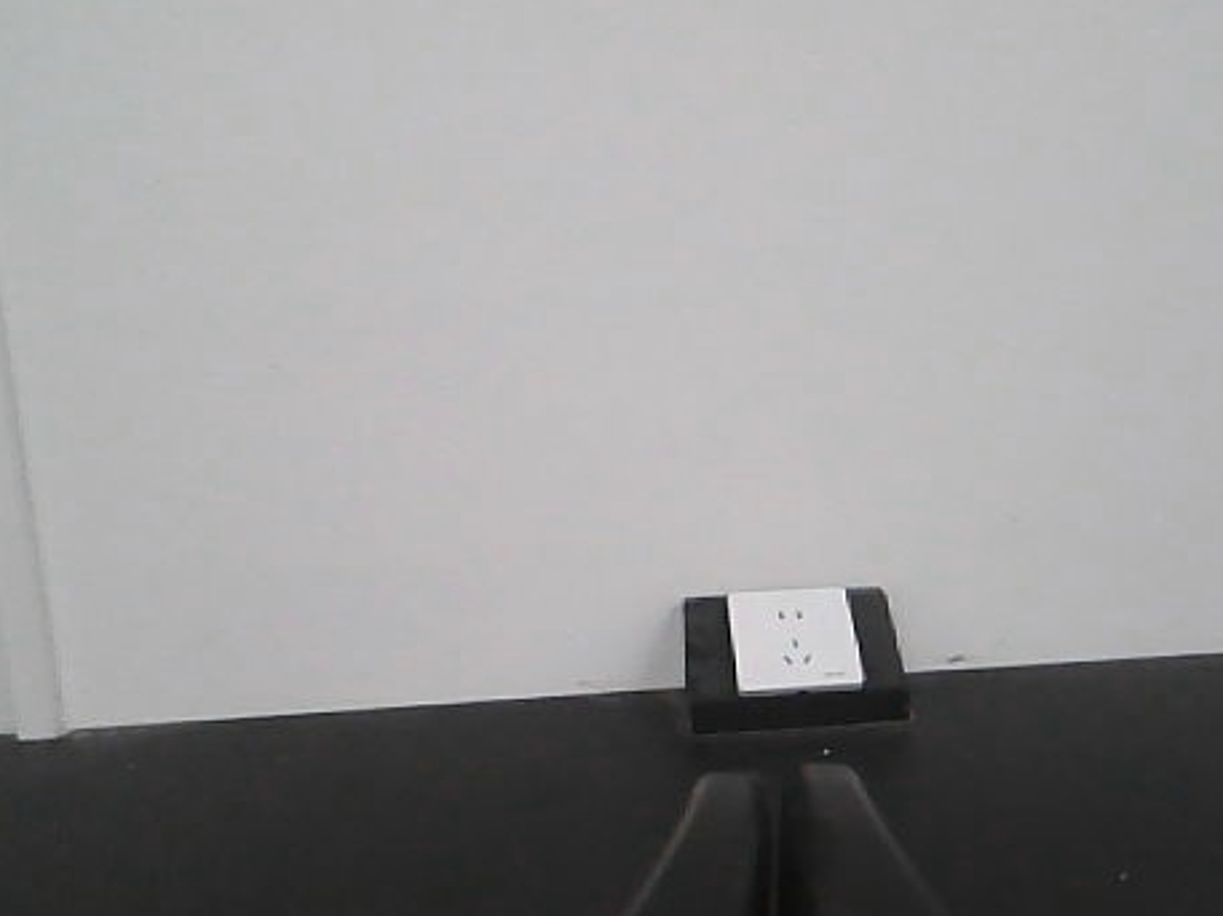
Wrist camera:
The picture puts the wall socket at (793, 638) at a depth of 36.3 inches.
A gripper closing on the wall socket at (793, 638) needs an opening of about 3.5 inches.
